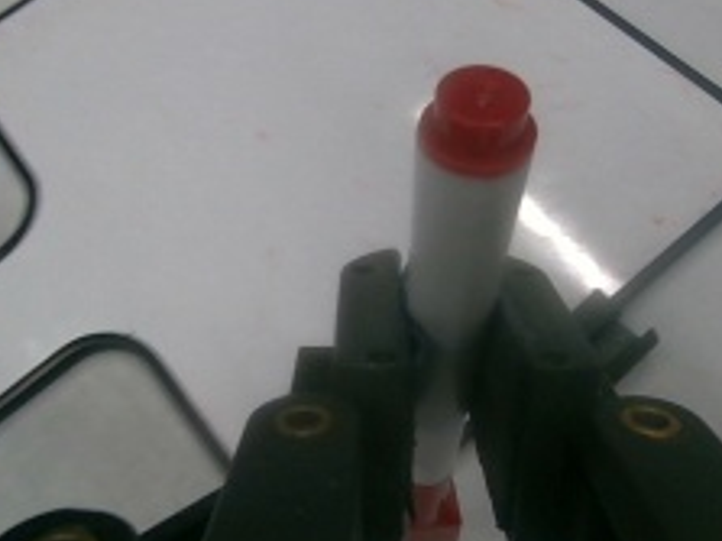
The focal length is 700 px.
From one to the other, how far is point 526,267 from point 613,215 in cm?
8.8

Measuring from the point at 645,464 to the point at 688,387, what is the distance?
106 millimetres

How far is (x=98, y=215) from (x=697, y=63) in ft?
0.566

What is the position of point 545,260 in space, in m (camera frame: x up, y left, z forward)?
(0.002, -0.046, 0.173)

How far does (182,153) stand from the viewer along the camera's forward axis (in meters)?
0.203

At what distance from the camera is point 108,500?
0.168 m

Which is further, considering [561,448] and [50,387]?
[50,387]

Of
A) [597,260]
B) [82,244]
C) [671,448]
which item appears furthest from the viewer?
[82,244]

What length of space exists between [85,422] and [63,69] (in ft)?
0.375

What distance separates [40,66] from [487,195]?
0.198 meters

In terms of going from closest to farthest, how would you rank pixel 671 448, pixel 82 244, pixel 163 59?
1. pixel 671 448
2. pixel 82 244
3. pixel 163 59

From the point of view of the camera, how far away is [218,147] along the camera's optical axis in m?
0.202

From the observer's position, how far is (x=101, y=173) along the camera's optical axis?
0.205 metres

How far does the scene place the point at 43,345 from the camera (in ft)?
0.605

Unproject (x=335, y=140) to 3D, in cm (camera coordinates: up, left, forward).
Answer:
(3.6, 0.7, 19.7)

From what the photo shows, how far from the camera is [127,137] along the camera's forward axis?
209mm

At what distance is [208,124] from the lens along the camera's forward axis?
0.206 metres

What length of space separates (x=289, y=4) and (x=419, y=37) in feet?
0.143

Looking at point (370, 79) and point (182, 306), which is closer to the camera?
point (182, 306)

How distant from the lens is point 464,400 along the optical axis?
0.099 metres

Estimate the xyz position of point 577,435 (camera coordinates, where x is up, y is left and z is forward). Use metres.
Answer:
(-0.018, -0.024, 0.076)

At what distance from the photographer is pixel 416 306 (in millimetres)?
90
